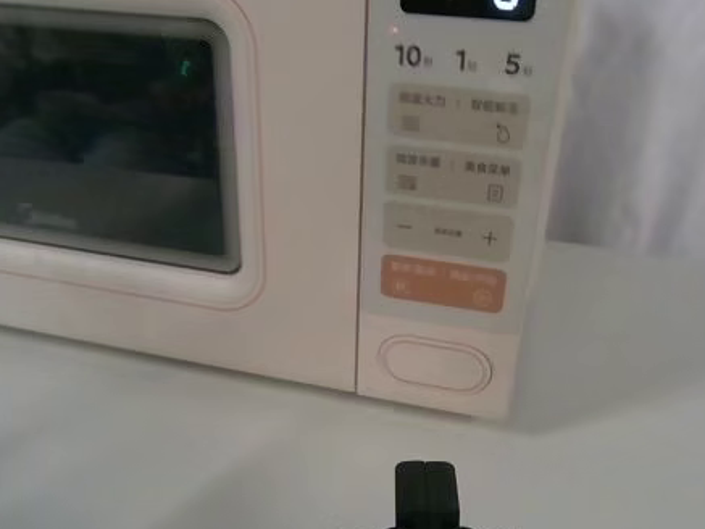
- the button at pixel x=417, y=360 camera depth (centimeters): 32.4
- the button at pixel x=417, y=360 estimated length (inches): 2.2
